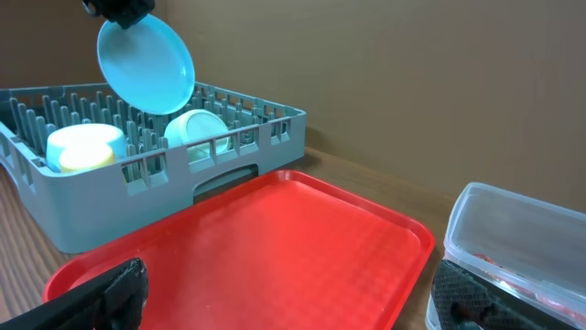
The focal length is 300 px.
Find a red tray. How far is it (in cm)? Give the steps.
Location: (286, 256)
Edge pixels: (95, 250), (431, 250)
Size in the image = 431 − 95 = 336 px
True size ≈ 41.2 cm
Distance = focal length × true size / size in the image = 300 × 41.2 / 336 = 36.8 cm
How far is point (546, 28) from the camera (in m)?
0.434
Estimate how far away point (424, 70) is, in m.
0.546
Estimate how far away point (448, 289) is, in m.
0.087
